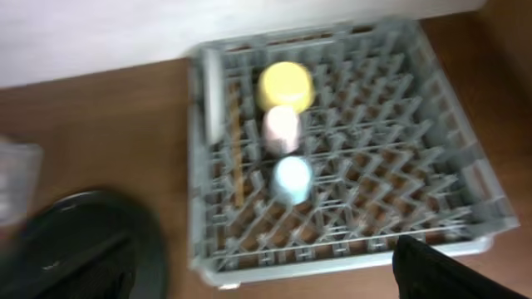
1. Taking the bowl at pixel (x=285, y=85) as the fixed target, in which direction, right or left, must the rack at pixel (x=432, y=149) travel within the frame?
Left
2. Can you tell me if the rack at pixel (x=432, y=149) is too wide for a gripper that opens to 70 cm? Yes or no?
No
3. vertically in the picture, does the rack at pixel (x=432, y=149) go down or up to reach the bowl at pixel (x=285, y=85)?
Up
